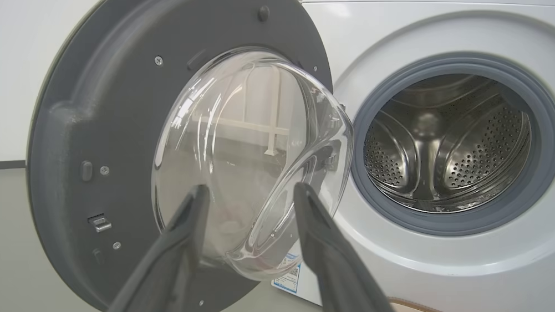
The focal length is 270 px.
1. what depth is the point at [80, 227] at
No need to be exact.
approximately 172 millimeters
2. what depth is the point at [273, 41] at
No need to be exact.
approximately 305 millimeters
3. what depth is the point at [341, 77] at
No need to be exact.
approximately 506 millimeters
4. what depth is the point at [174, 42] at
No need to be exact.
approximately 205 millimeters
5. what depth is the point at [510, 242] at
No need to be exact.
approximately 497 millimeters
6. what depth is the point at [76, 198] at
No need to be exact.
approximately 168 millimeters
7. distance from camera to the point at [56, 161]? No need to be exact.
approximately 158 millimeters
